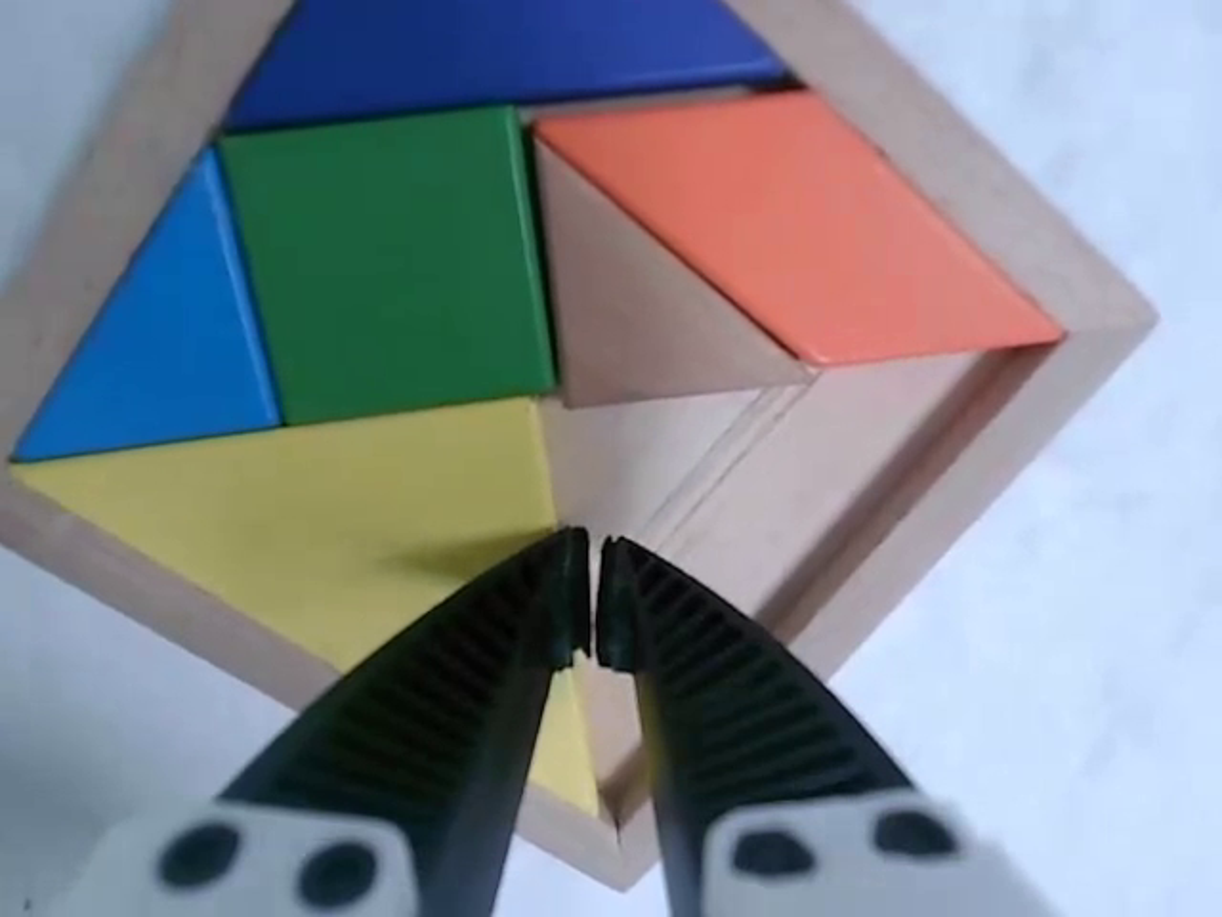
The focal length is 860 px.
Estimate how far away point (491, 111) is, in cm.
10.6
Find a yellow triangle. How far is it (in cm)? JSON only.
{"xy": [327, 526], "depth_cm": 12.3}
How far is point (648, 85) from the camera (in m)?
0.108
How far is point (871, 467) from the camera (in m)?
0.132
